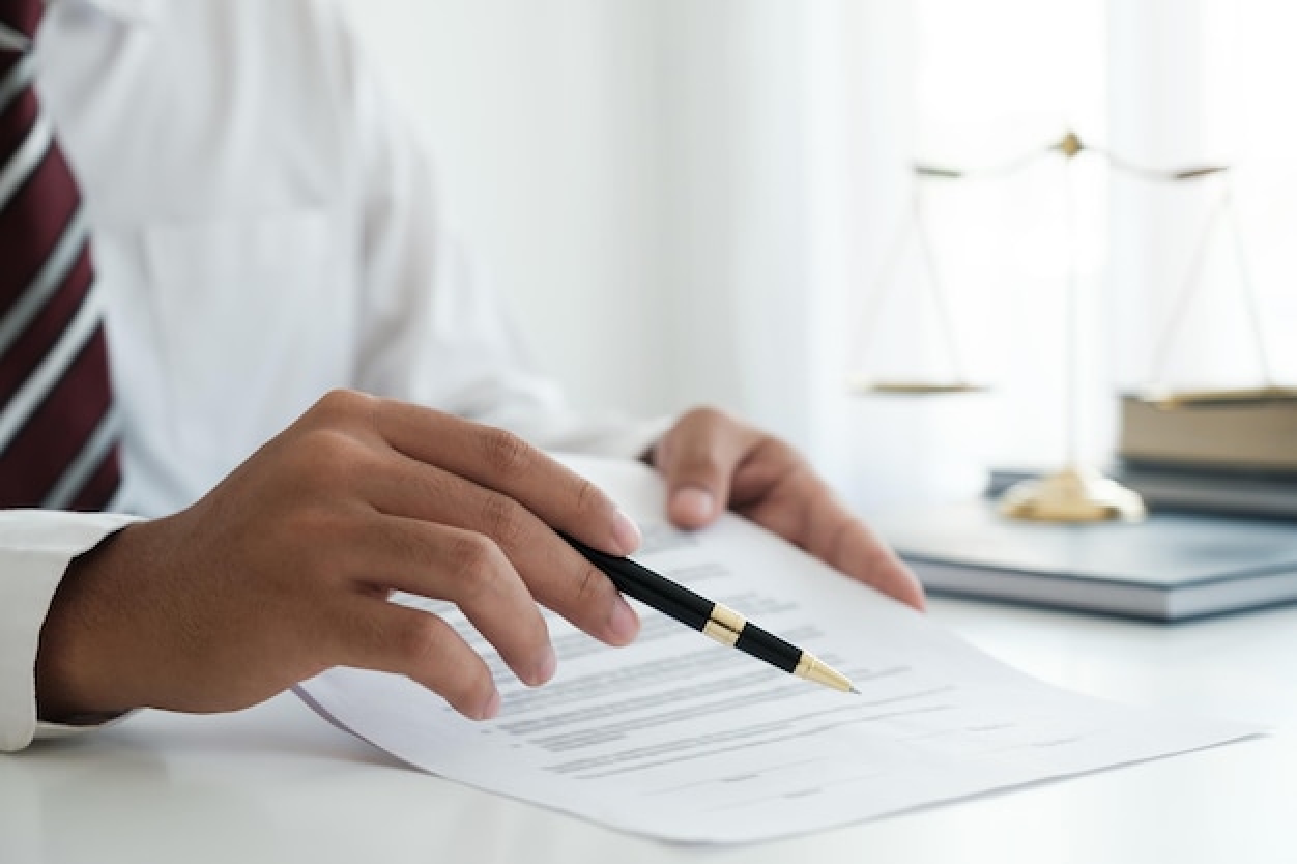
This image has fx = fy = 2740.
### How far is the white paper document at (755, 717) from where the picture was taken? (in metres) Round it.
About 0.80 m from the camera.

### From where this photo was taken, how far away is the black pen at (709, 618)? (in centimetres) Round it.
About 77 cm.

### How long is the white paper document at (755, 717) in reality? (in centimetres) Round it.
Probably 28 cm.

